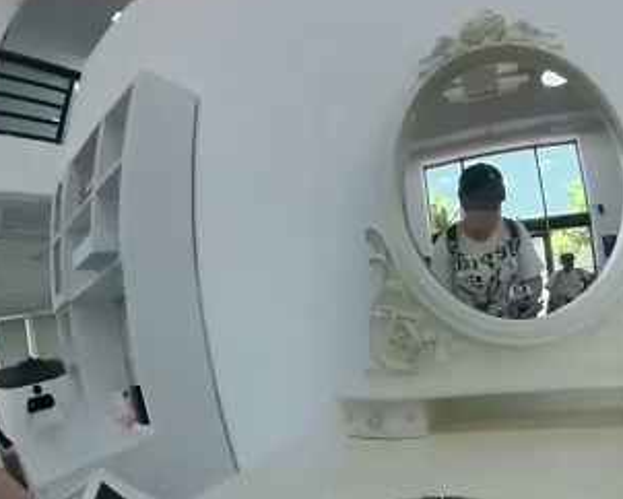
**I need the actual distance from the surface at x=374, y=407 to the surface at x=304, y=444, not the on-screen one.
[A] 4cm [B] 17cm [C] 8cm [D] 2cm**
B

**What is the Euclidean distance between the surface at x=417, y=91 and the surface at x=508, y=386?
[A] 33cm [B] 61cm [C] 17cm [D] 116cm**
B

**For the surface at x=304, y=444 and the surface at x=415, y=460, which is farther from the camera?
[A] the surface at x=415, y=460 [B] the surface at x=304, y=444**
B

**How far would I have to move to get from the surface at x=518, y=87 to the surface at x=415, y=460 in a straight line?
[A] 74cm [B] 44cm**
A

